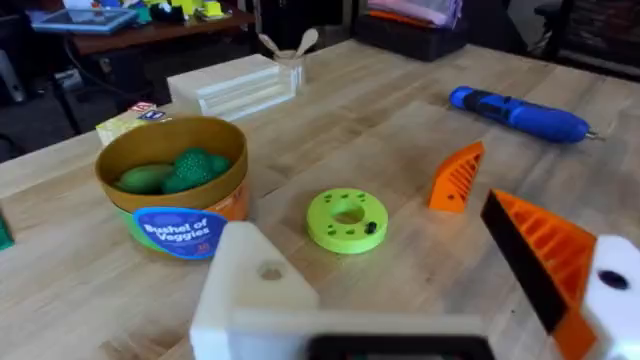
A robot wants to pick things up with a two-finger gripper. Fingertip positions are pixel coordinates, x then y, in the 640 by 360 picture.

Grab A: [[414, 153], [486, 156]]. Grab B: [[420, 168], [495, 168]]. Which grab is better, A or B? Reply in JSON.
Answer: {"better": "B", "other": "misses"}

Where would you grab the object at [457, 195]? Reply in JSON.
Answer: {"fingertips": [[420, 165], [497, 172]]}

